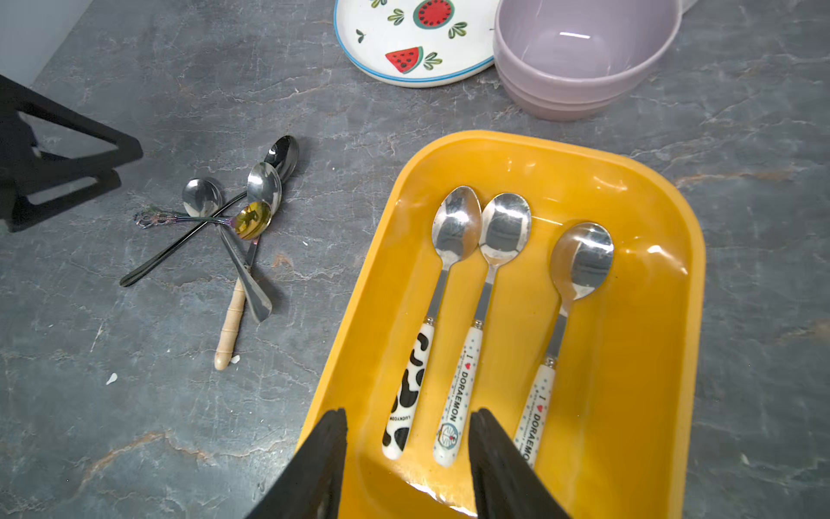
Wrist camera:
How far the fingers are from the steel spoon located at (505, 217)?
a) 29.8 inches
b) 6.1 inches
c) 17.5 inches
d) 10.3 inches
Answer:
b)
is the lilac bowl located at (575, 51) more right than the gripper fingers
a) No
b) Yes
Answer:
b)
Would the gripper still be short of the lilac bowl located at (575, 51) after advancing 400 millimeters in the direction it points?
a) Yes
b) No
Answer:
b)
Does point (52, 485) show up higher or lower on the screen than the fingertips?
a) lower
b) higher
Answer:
a)
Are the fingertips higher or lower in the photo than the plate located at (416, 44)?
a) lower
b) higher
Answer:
a)
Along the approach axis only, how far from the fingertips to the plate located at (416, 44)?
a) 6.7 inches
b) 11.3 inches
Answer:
b)
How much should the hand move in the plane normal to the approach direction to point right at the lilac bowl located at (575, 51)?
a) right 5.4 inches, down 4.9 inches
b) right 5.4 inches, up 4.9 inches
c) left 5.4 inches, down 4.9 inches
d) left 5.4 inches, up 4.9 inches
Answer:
b)
